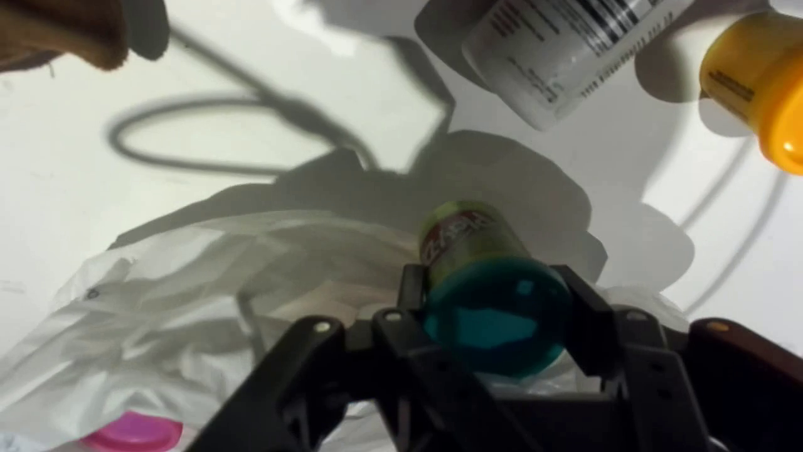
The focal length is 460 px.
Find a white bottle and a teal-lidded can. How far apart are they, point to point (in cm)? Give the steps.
White bottle: at (547, 48), depth ≈ 14.3 cm
Teal-lidded can: at (497, 308), depth ≈ 14.4 cm
Gap across the image ≈ 8.2 cm
Depth gap = 14.4 − 14.3 = 0.1 cm
Total distance = √(gap across the image² + depth gap²) = √(8.2² + 0.1²) = 8.2 cm
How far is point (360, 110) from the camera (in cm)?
20.0
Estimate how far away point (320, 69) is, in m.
0.187
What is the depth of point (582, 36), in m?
0.139
